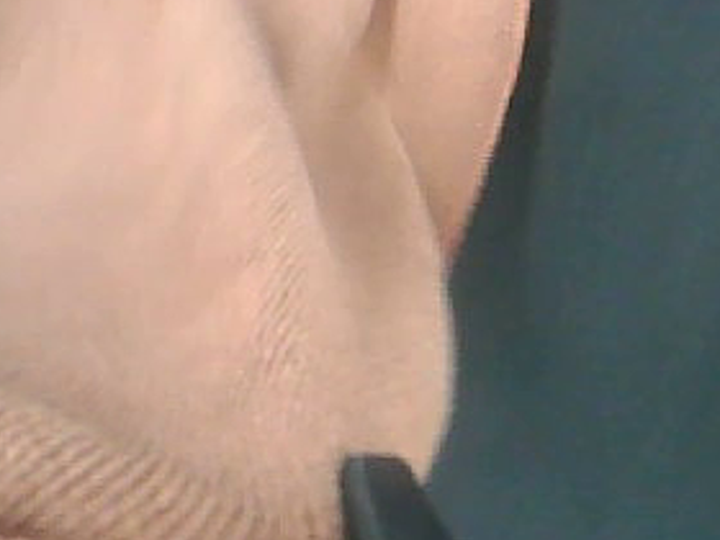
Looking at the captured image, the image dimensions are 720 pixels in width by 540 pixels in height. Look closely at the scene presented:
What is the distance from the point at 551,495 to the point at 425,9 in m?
0.200

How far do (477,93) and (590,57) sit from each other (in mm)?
52

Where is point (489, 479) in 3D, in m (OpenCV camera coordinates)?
(0.048, 0.077, 0.480)

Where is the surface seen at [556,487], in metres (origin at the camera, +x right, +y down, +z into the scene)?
(0.072, 0.080, 0.480)

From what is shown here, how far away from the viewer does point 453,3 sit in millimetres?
525

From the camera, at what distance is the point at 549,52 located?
1.731 ft

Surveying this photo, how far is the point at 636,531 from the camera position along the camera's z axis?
0.477m

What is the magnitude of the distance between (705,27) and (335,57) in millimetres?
156

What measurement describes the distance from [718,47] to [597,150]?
0.228 ft

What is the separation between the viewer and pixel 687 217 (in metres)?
0.511

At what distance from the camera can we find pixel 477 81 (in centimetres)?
51.5

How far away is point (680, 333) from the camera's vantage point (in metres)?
0.498

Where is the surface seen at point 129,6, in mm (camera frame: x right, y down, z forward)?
(-93, -106, 513)

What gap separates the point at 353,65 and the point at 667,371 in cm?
17.0

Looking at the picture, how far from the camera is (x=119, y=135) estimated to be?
1.614 feet

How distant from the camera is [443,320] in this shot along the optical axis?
487mm

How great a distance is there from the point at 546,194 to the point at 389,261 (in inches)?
2.89

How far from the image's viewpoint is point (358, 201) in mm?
488
